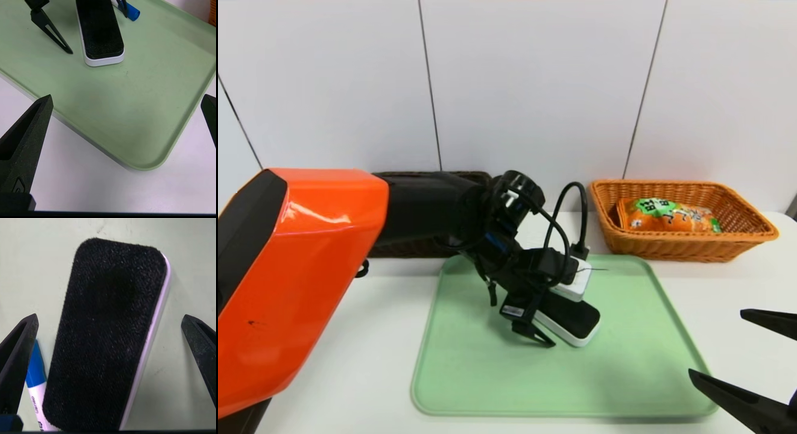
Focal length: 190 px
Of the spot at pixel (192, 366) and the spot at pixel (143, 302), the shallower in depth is the spot at pixel (143, 302).
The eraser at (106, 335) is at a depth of 0.109 meters.
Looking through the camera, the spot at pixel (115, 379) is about 0.110 meters away.
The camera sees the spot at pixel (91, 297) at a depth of 0.110 meters.
